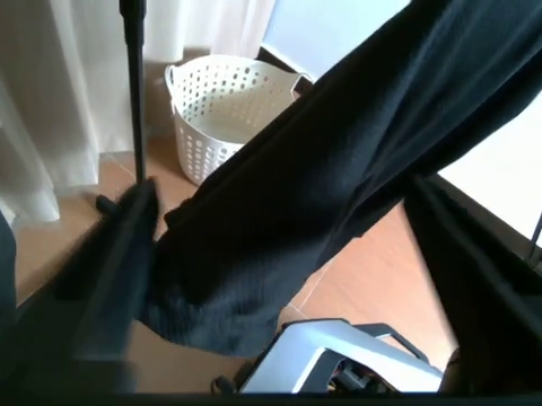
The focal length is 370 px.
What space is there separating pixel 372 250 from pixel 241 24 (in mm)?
973

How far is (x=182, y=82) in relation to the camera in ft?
3.701

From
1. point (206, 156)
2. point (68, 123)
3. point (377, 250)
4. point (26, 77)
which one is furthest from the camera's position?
point (377, 250)

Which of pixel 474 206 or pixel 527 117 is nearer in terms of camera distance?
pixel 527 117

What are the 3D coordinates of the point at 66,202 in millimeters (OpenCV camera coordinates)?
(-641, -2, 1111)

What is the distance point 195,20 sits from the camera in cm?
111.3

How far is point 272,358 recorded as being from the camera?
800 mm

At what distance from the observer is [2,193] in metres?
0.903

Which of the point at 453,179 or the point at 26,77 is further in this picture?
the point at 453,179

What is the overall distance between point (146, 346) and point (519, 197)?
1.392 metres

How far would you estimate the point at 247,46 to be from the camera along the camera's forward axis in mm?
1549

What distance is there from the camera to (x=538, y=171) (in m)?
1.291

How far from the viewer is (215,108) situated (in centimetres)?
136.7

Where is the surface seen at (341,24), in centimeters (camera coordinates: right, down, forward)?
(26.0, -66.5, 136.0)

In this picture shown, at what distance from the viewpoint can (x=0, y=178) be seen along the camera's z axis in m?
0.846

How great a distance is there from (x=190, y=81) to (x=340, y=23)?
2.020ft

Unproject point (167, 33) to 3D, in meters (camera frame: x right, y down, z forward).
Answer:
(-0.293, -0.482, 1.018)

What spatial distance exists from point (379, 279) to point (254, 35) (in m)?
1.099

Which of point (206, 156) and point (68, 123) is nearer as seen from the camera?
point (68, 123)

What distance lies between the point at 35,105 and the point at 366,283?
1.101 meters

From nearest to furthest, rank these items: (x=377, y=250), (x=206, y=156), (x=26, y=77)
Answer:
(x=26, y=77), (x=206, y=156), (x=377, y=250)

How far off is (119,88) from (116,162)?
315 millimetres

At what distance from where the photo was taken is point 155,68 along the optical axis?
1.089 metres
